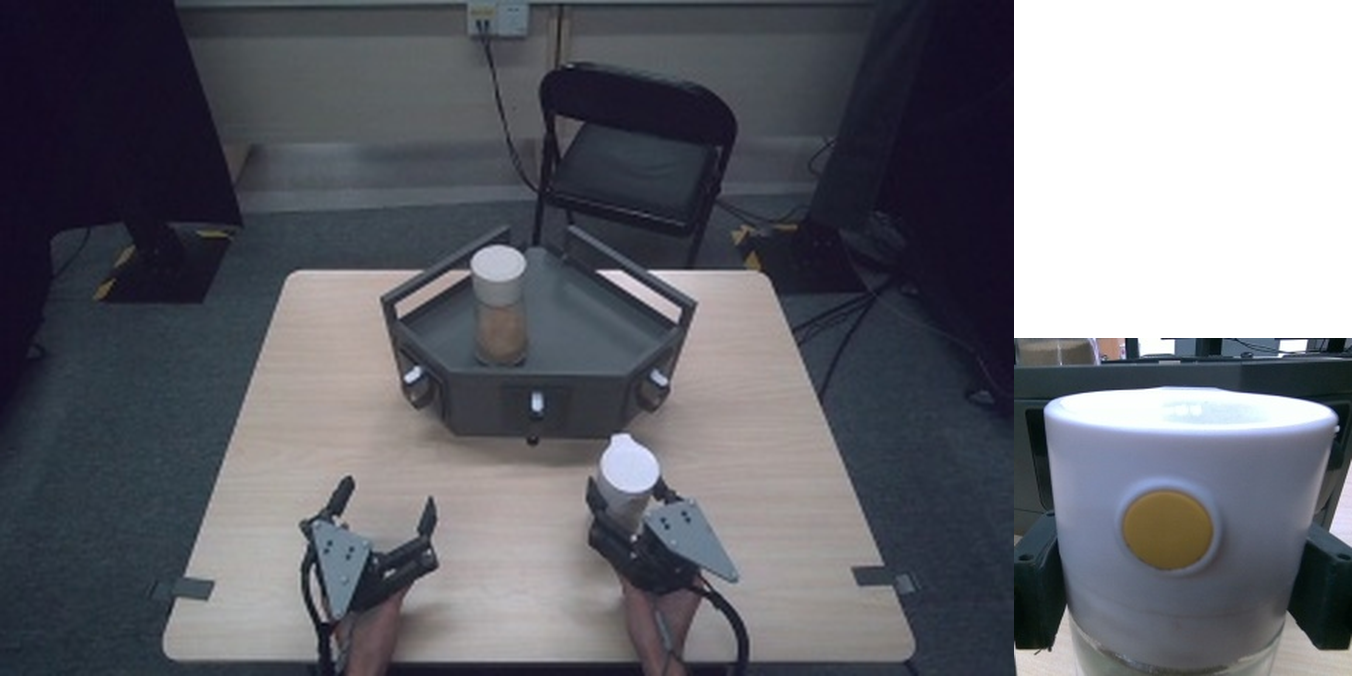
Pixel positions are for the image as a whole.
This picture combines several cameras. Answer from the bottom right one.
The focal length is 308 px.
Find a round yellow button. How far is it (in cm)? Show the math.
Location: (1168, 530)
Opposite edges: (1123, 530), (1211, 530)
Size in the image = 1211 - 1123 = 88 px
Physical size ≈ 1.6 cm
Distance = focal length * physical size / size in the image = 308 * 1.6 / 88 = 5.6 cm
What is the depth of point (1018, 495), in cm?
26.5
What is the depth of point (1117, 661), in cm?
7.3
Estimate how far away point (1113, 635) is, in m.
0.07
